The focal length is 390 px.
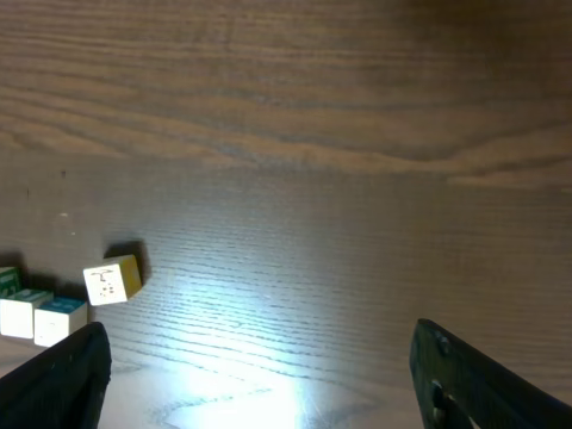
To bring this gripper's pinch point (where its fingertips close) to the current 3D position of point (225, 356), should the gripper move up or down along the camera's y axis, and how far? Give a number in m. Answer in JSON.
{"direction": "down", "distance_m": 0.084}

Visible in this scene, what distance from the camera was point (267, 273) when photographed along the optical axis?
12.06 inches

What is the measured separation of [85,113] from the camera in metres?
0.298

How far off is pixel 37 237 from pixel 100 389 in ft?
0.933

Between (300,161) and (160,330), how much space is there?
0.183m

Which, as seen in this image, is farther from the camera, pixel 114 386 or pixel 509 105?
pixel 114 386

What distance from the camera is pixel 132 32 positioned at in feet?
0.943

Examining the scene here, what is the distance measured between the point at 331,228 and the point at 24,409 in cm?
25.3

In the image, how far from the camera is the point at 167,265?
31.0 cm

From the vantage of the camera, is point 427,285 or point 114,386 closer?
point 427,285

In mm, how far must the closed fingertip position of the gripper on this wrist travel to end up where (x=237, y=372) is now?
247

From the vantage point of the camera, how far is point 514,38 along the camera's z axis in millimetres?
275

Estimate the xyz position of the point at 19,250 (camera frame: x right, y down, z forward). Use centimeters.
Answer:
(-23.2, 3.2, 31.6)

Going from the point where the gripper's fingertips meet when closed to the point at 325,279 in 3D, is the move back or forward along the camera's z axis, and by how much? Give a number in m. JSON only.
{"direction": "forward", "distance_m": 0.210}

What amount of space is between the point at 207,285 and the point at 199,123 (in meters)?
0.129

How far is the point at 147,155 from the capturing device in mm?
299

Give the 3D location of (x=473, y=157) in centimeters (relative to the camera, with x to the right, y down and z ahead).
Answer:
(13.3, -4.0, 28.7)

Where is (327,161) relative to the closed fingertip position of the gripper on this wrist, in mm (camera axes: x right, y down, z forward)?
(38, -74, 198)

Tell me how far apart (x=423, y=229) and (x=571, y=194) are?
10.1 cm

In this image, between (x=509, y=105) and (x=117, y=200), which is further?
(x=117, y=200)

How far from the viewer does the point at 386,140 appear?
0.945ft

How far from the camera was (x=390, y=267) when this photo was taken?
300 millimetres

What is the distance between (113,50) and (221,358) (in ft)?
0.860

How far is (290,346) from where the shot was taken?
1.027 ft

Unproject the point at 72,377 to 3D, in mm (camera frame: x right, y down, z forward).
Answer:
(-43, 32, 73)
